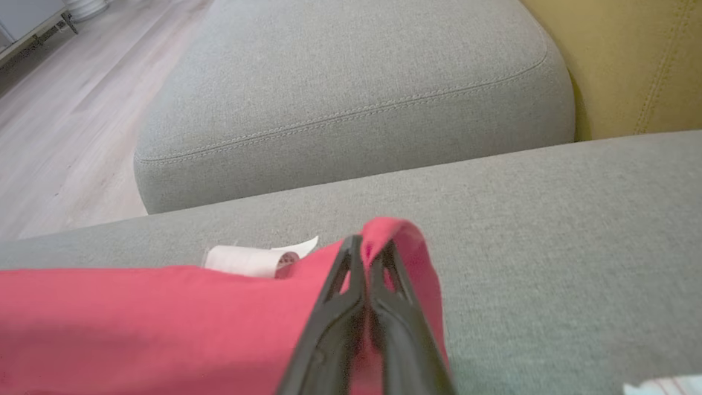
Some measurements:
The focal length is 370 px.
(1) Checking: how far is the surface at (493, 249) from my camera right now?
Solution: About 7.8 inches.
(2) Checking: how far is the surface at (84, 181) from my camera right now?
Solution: About 44.7 inches.
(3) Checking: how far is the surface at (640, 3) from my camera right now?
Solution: About 12.3 inches.
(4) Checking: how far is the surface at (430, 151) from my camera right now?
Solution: About 16.0 inches.
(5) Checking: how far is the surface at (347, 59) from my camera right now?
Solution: About 17.4 inches.
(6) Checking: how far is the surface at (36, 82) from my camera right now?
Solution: About 78.9 inches.
